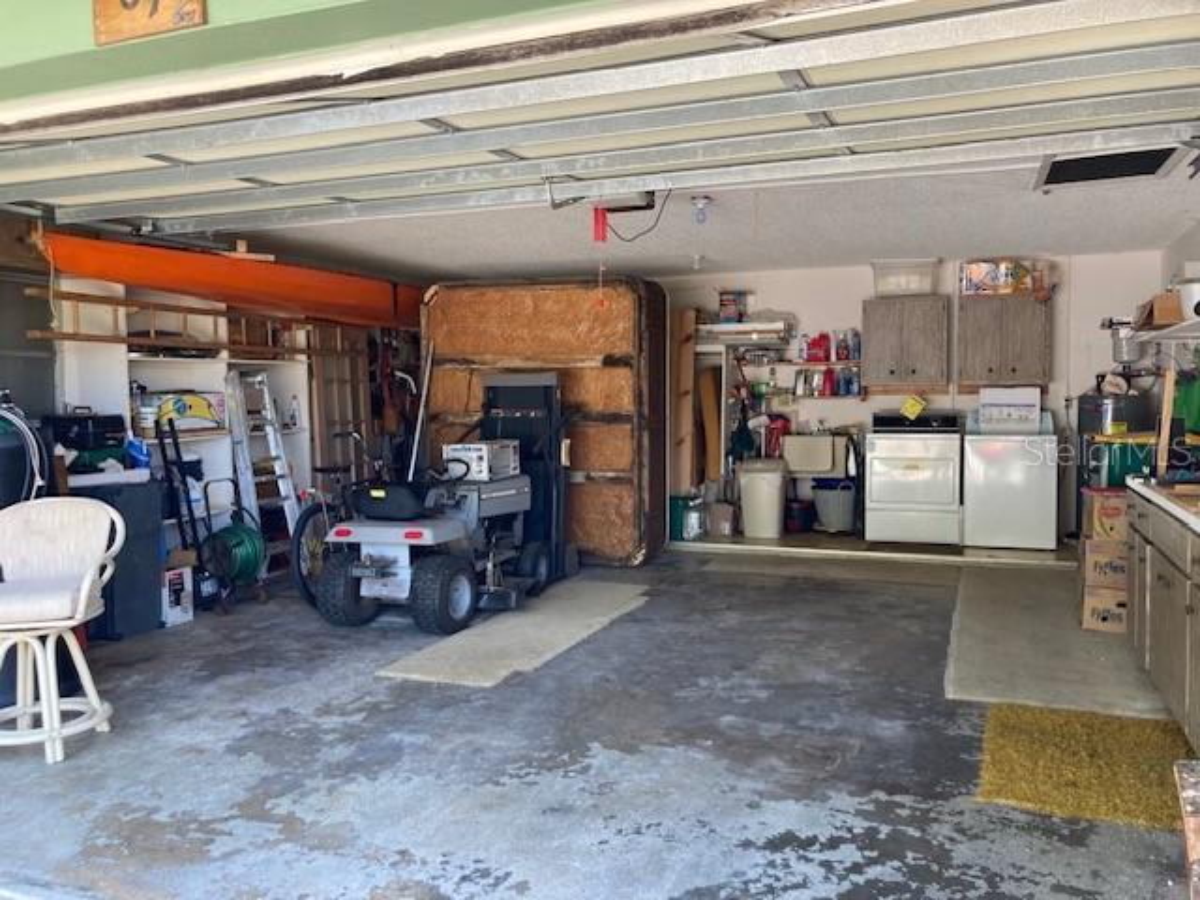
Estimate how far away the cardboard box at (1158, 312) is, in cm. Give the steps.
Edge pixels: (1133, 319), (1182, 318)
Physical size ≈ 28.1 cm
Apparent size = √((1182 - 1133)² + (319 - 318)²) = 49 px
Focal length ≈ 960 px
Depth = focal length × physical size / apparent size = 960 × 28.1 / 49 = 550.5 cm
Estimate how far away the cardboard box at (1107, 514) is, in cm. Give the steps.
Edge pixels: (1105, 488), (1105, 540)
Physical size ≈ 29.5 cm
Apparent size = 540 - 488 = 52 px
Depth = focal length × physical size / apparent size = 960 × 29.5 / 52 = 544.6 cm
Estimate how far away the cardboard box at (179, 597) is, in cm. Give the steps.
Edge pixels: (176, 568), (178, 625)
Physical size ≈ 36.0 cm
Apparent size = √((178 - 176)² + (625 - 568)²) = 57 px
Depth = focal length × physical size / apparent size = 960 × 36.0 / 57 = 606.3 cm
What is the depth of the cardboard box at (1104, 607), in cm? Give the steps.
Edge pixels: (1080, 610), (1127, 610)
Physical size ≈ 26.8 cm
Apparent size = 1127 - 1080 = 47 px
Depth = focal length × physical size / apparent size = 960 × 26.8 / 47 = 547.4 cm
